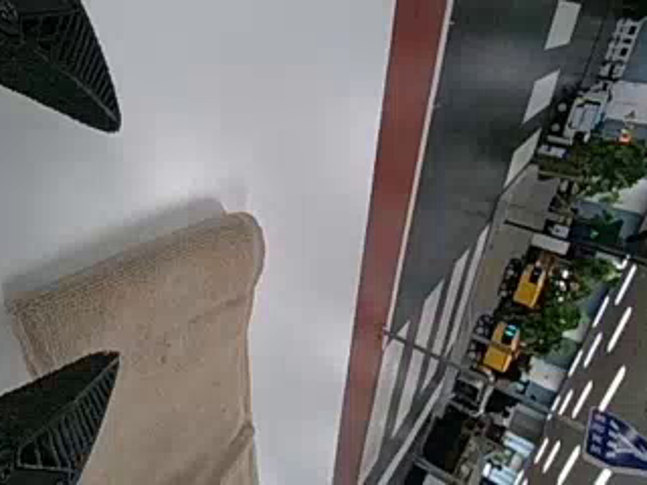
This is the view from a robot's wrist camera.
<question>What's the range from the camera to the surface at (251, 182)?</question>
<answer>36 centimetres</answer>
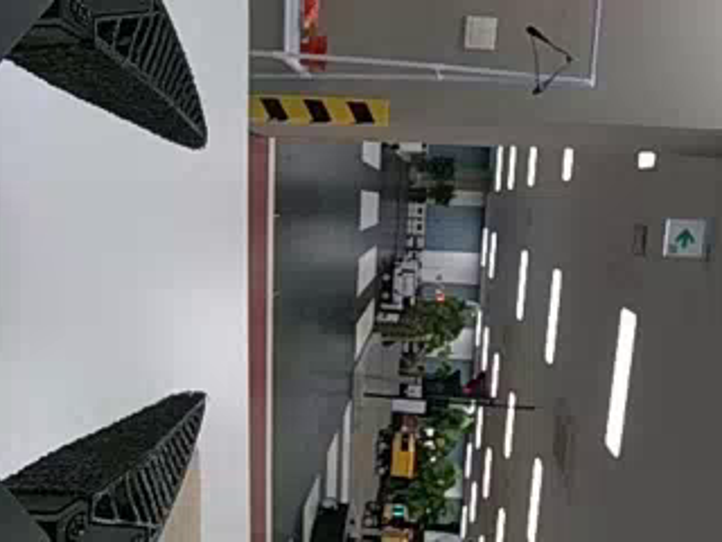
<question>What's the range from the camera to the surface at (691, 380)?</question>
<answer>293 centimetres</answer>
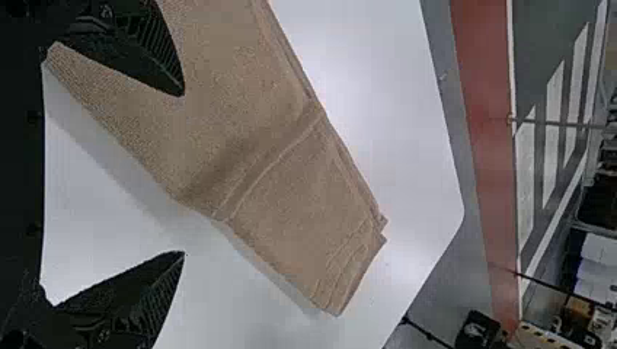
<question>What's the range from the camera to the surface at (556, 188)?</question>
<answer>500 centimetres</answer>
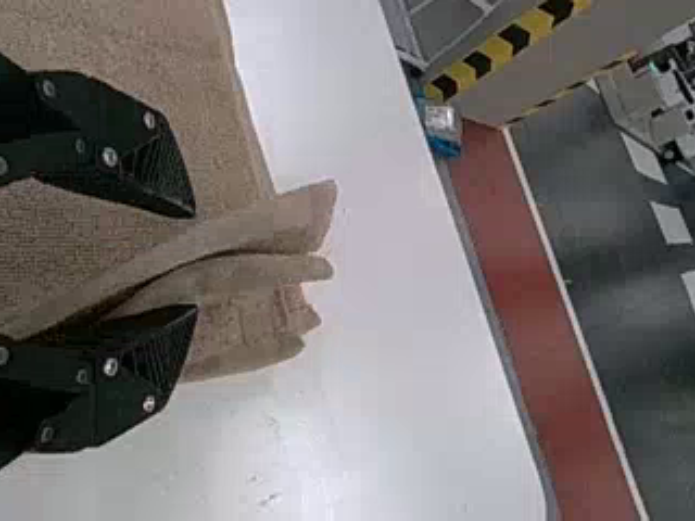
<question>What's the range from the camera to the surface at (648, 255)?</question>
<answer>468 centimetres</answer>
